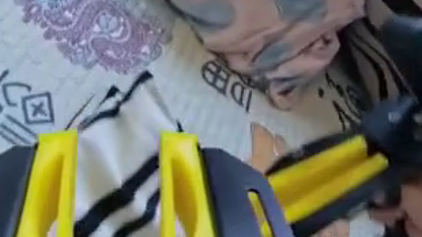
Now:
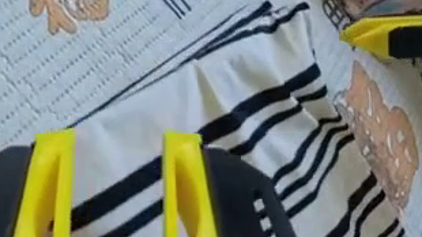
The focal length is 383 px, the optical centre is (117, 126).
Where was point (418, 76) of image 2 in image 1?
[330, 105]
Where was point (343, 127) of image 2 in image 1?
hidden
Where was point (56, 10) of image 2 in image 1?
out of view
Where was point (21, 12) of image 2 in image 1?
out of view
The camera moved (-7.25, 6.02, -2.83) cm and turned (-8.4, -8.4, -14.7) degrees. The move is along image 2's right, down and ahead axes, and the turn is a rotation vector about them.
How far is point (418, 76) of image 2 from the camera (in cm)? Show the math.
In image 1: (330, 105)
Lens distortion: too large to triangulate
Depth ~ 42.7 cm
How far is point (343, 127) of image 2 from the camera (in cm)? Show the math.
In image 1: hidden, so can't triangulate
Depth ~ 33.5 cm
